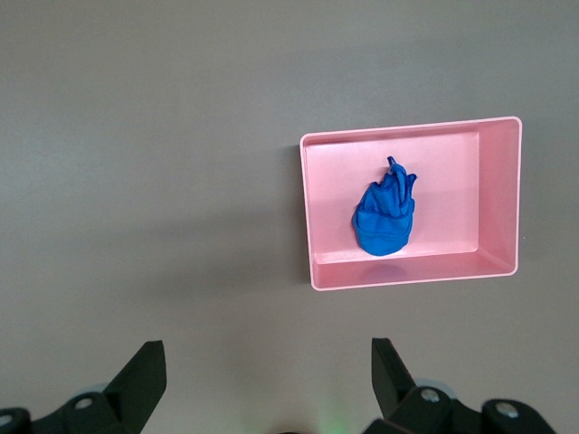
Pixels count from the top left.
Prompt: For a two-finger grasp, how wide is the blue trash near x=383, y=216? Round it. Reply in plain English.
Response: Probably around 0.09 m.

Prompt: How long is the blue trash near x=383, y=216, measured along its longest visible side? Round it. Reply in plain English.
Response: close to 0.15 m

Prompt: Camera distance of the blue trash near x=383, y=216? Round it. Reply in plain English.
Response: Roughly 0.60 m from the viewpoint.

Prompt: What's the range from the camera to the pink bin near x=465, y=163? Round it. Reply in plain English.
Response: Close to 0.60 m.

